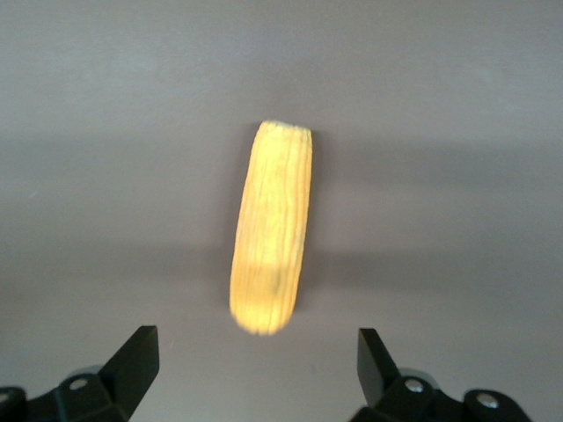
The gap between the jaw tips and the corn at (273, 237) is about 8cm.
